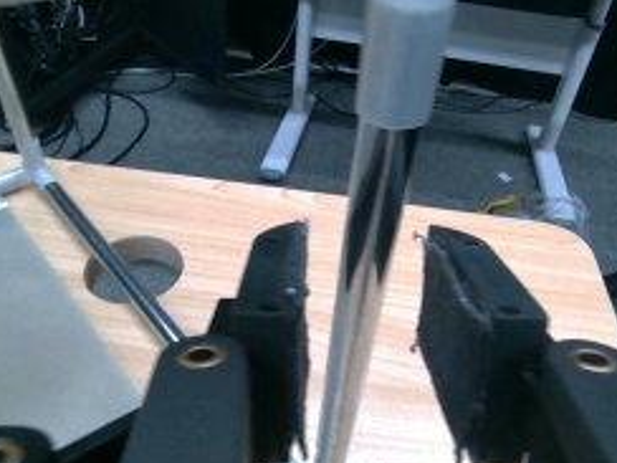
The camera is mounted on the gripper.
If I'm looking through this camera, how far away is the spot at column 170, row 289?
About 27.5 centimeters
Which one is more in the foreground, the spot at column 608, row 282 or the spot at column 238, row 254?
The spot at column 238, row 254
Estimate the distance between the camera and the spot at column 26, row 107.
About 148.3 centimeters
